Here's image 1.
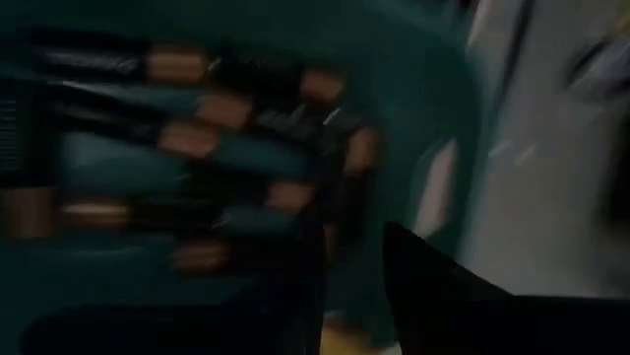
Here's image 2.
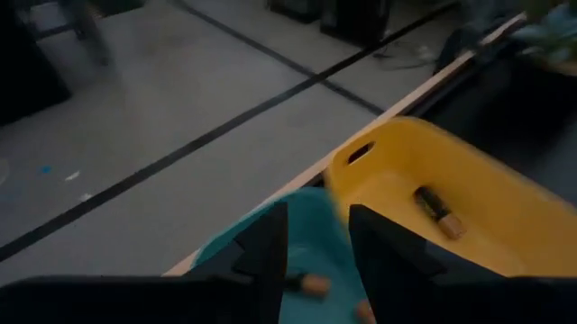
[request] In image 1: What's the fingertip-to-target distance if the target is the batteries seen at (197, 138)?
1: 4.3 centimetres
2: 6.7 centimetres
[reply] 2
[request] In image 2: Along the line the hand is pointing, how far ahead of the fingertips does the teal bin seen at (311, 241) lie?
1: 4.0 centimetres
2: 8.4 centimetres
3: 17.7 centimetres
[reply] 2
